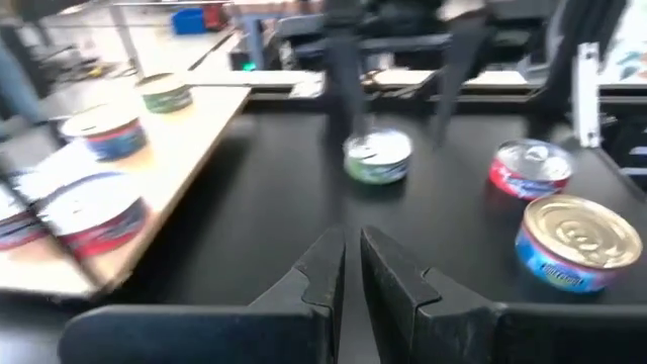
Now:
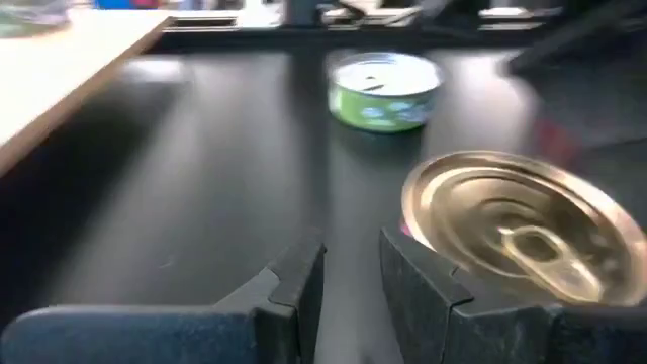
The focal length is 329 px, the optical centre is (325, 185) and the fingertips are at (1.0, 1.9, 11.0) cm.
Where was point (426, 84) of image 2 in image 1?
[400, 155]
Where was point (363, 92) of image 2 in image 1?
[360, 160]
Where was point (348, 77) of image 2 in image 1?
[355, 147]
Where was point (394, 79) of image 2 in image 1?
[384, 149]
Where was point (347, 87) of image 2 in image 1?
[352, 156]
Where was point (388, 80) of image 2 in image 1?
[380, 150]
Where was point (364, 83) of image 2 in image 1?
[364, 153]
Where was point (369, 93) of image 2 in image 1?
[363, 161]
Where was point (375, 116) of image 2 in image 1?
[367, 175]
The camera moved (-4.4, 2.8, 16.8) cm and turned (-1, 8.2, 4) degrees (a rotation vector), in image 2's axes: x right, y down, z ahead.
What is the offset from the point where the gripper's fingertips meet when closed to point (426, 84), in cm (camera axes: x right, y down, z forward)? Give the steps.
Match in image 1: (400, 155)
Lens distortion: small
Corrected for the turn = (400, 155) rotated by (1, -8.2, -4) degrees = (349, 146)
Disparity in x = 349 - 426 = -77 px
Pixels from centre = 349 - 325 = 24 px
Depth = (focal length * move right - pixels from centre * move ahead) / disparity = (329 * (-4.4) - 24 * 16.8) / (-77) = (-1447.6 - 403.2) / (-77) = -1850.8 / (-77) = 24.0 cm
Right of the camera = (x - centre x) * depth / focal length = (426 - 325) * 24.0 / 329 = 7.4 cm
Down from the camera = (y - centre y) * depth / focal length = (84 - 185) * 24.0 / 329 = -7.4 cm
From the fingertips = (right, down, depth) - fingertips = (7.4, -7.4, 24.0) - (1.0, 1.9, 11.0) = (6.4, -9.3, 13.0) cm
Would closing now pinch that exact spot? no
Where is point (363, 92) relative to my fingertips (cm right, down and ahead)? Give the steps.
Match in image 1: (360, 160)
Lens distortion: small
Corrected for the turn = (360, 160) rotated by (1, -8.2, -4) degrees = (311, 154)
Disparity in y = 154 - 92 = 62 px
Pixels from centre = 154 - 185 = -31 px
Depth = (focal length * move down - pixels from centre * move ahead) / disparity = (329 * 2.8 - (-31) * 16.8) / 62 = (921.2 - (-520.8)) / 62 = 1442 / 62 = 23.3 cm
Right of the camera = (x - centre x) * depth / focal length = (363 - 325) * 23.3 / 329 = 2.7 cm
Down from the camera = (y - centre y) * depth / focal length = (92 - 185) * 23.3 / 329 = -6.6 cm
From the fingertips = (right, down, depth) - fingertips = (2.7, -6.6, 23.3) - (1.0, 1.9, 11.0) = (1.7, -8.5, 12.3) cm
Would closing now pinch that exact spot? no
